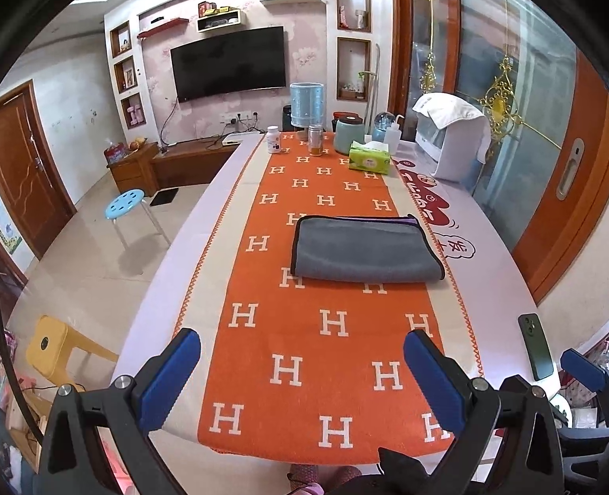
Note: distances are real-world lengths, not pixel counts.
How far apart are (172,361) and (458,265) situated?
55.7 cm

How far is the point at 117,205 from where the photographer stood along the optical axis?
1.230m

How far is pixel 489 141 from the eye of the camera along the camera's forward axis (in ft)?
1.880

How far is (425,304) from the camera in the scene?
1.311 feet

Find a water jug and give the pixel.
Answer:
(307, 105)

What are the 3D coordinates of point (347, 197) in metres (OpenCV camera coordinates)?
(0.118, -0.138, 0.650)

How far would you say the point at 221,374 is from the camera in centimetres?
31.2

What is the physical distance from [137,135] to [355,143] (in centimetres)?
260.6

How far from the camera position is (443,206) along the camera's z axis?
63.7 cm

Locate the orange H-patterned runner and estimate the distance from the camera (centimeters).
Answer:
[332,350], 34.5 centimeters

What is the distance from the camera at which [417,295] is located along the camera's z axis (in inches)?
16.31

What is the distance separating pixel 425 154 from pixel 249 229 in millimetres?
721

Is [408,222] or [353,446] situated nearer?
[353,446]

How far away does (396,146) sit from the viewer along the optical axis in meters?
0.877

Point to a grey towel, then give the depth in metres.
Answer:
(364,251), 0.477 metres

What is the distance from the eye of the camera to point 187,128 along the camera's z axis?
86.03 inches

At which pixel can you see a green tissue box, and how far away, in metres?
(370,158), 0.728 metres

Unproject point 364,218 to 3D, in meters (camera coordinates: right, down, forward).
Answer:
(0.142, -0.069, 0.568)

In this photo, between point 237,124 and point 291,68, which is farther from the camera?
point 237,124

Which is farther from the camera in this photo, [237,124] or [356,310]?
[237,124]

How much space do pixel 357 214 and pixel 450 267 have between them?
258mm
